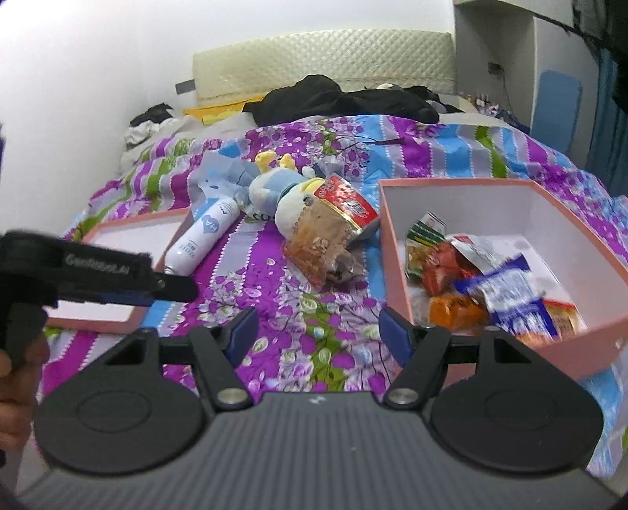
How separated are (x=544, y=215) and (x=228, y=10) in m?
2.188

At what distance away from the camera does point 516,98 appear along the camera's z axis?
4.925 ft

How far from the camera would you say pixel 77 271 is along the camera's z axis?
0.101m

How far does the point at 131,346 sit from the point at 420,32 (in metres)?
2.175

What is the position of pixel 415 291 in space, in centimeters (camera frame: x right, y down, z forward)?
(13.6, 6.9, 39.3)

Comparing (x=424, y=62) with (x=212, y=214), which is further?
(x=424, y=62)

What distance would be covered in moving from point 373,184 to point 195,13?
199.8 centimetres

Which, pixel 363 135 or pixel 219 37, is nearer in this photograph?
pixel 363 135

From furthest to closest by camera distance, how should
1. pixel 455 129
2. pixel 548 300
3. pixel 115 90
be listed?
pixel 115 90 → pixel 455 129 → pixel 548 300

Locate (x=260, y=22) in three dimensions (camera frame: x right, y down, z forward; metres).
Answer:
(-0.407, -1.523, 1.558)

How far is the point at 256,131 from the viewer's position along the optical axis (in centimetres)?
74.7

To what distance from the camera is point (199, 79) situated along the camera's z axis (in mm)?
1725

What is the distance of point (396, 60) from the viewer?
162.5 centimetres

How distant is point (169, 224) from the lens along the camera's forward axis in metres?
0.628

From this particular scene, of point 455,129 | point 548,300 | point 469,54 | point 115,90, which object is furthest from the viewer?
point 469,54

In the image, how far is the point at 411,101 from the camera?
918 mm

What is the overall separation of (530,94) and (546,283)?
68.54 inches

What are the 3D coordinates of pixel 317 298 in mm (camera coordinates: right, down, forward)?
(-2, 79, 407)

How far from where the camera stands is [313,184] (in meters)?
0.480

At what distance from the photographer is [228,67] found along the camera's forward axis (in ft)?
5.493

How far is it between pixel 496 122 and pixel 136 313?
1.286 metres

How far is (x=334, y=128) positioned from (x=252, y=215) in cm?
35.3

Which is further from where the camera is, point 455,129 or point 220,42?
point 220,42
